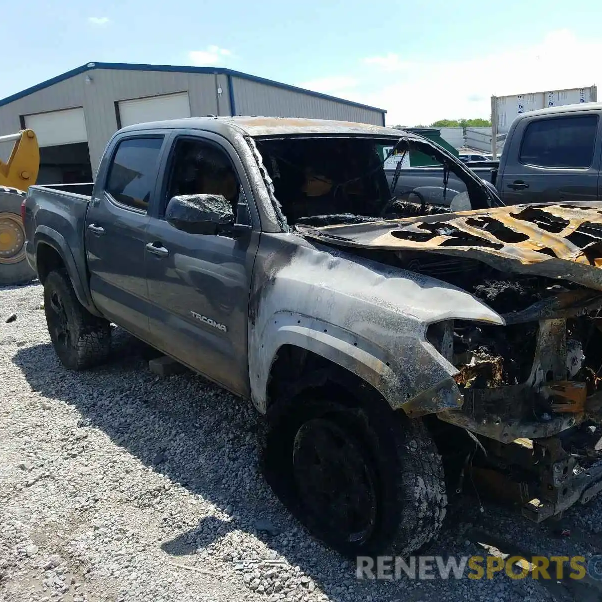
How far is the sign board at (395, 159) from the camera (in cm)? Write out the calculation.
Edges: (383, 156), (409, 156)
Real size: about 18.3 cm
Apparent size = 409 - 383 = 26 px
Focal length: about 610 px
Depth = focal length * real size / apparent size = 610 * 18.3 / 26 = 429.3 cm
